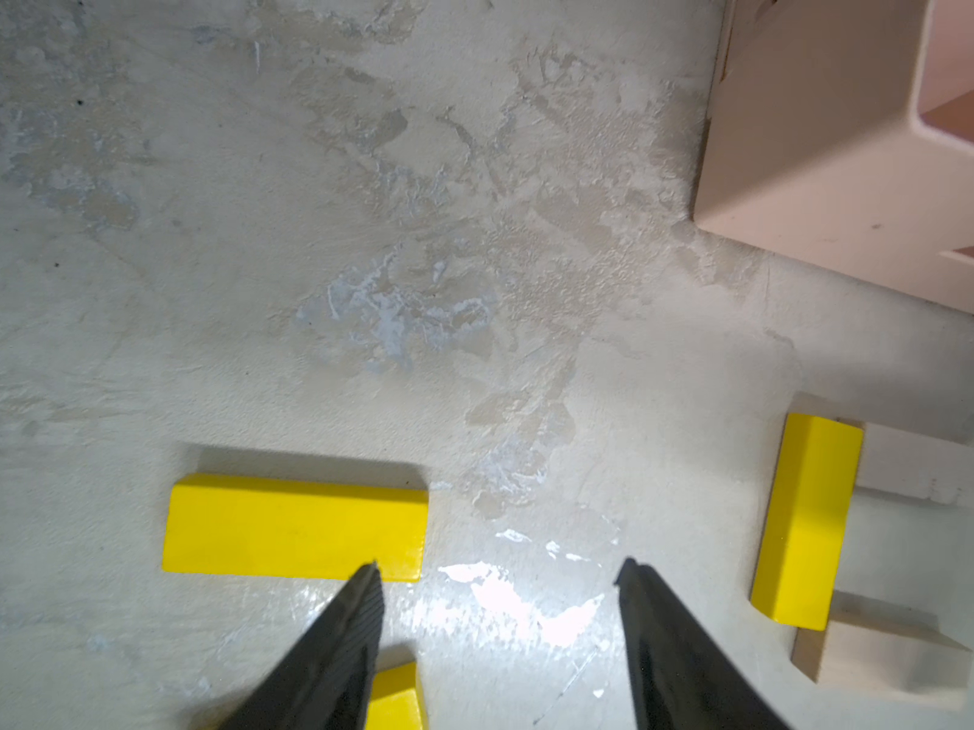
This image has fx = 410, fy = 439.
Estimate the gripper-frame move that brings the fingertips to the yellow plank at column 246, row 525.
3.8 inches to the left, 1.2 inches down and 1.8 inches forward.
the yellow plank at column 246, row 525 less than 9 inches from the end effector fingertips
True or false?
True.
